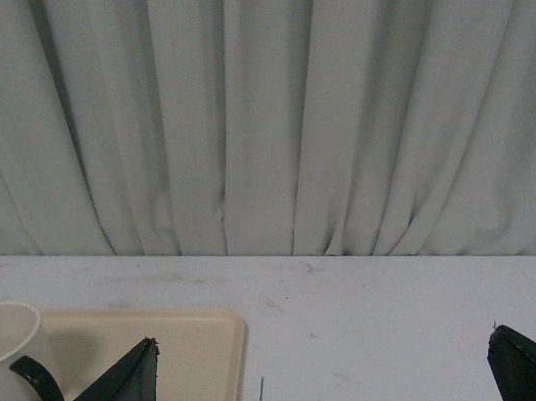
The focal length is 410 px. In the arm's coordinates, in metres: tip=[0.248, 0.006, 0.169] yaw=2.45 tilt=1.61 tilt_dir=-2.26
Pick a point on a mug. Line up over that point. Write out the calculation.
Mug: pixel (2, 369)
Spot straight below the gripper: below the image
Offset right in the image ≈ -0.238 m
Offset up in the image ≈ 0.169 m
Image right, in the arm's axes = (cos(yaw), sin(yaw)) = (cos(2.45), sin(2.45)) = (-0.770, 0.638)
Image up, in the arm's axes = (-sin(yaw), cos(yaw)) = (-0.638, -0.770)
Move = offset right · image right + offset up · image up = -0.238 · (-0.770, 0.638) + 0.169 · (-0.638, -0.770) = (0.075, -0.282) m
Goal = tip + move = (0.248, 0.006) + (0.075, -0.282) = (0.323, -0.276) m
Length of the move = √(0.075² + (-0.282)²) = 0.292 m
Lined up before the move (within 0.02 m)? 0.292 ≥ 0.02, so no
